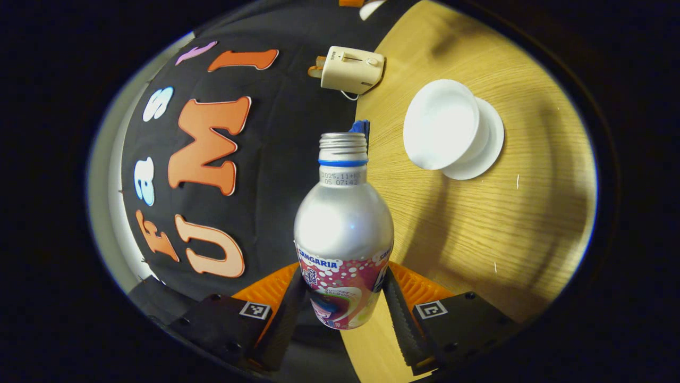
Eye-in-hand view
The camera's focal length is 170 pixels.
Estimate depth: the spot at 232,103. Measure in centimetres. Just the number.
44.5
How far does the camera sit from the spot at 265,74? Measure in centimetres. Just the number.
42.8
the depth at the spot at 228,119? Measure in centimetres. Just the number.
45.1
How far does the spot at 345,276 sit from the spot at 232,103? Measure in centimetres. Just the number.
68.3
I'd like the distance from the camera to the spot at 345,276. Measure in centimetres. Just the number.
8.9
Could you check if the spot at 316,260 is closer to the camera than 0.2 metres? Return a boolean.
true
